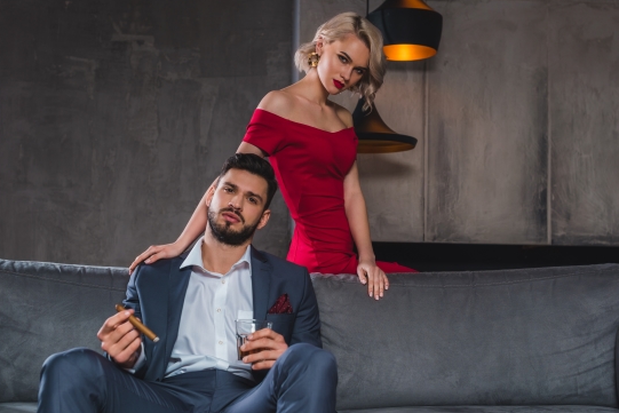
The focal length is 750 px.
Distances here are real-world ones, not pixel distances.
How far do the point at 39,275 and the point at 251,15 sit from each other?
359cm

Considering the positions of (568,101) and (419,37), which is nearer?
(419,37)

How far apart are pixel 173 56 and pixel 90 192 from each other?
3.93 ft

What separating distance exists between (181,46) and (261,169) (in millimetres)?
3458

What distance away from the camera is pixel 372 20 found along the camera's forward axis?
13.5 ft

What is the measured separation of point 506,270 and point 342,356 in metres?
0.76

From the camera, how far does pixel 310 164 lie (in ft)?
9.71

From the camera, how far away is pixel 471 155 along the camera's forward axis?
4765 millimetres

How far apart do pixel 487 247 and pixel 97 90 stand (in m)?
3.07

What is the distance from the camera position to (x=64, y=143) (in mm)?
5589

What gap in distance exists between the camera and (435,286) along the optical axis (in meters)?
2.79

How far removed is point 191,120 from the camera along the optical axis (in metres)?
5.66

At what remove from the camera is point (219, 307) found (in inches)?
93.7

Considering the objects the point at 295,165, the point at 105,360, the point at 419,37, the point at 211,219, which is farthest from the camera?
the point at 419,37

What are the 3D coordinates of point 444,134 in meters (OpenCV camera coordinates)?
(0.86, -0.46, 4.74)

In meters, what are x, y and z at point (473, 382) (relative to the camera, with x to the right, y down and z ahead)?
(0.58, 0.62, 2.65)

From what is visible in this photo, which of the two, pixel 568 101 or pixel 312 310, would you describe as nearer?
pixel 312 310

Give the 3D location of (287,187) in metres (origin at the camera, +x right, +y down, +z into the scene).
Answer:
(-0.09, -0.08, 2.99)

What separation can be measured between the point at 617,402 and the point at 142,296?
67.6 inches

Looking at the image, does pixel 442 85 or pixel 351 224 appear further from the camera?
pixel 442 85

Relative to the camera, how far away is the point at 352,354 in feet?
8.68

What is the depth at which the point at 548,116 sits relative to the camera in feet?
15.8

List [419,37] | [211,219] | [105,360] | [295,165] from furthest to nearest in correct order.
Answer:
[419,37], [295,165], [211,219], [105,360]
